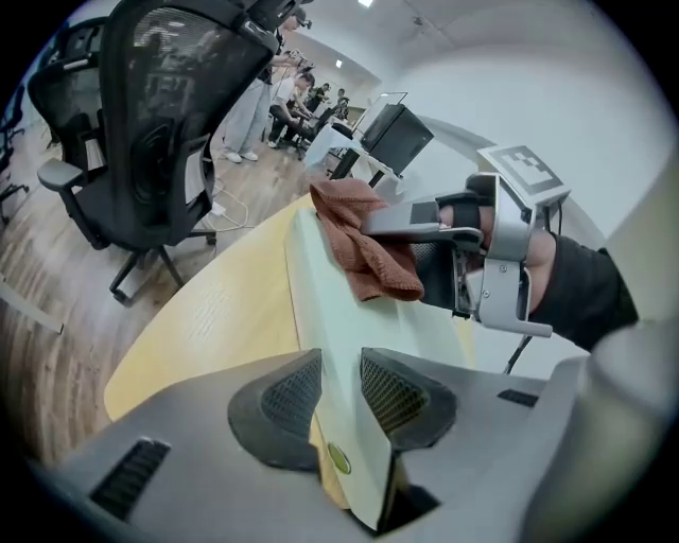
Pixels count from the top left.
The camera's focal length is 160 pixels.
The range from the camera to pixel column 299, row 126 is 186.1 cm.
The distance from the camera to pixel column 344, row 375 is 10.0 cm.
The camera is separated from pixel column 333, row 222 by 16.1 cm.
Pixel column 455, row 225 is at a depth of 10.4 cm.
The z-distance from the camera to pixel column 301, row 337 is 13.0 cm.
